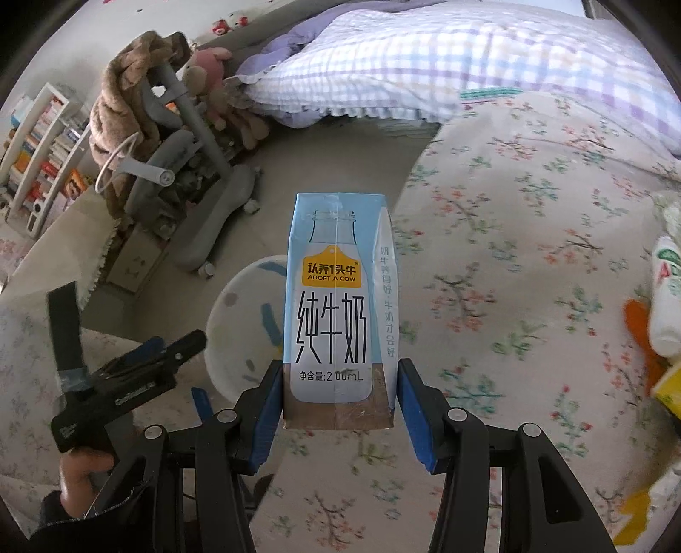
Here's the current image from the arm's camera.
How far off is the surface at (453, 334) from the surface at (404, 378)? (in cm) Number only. 9.4
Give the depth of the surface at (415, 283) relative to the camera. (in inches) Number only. 8.2
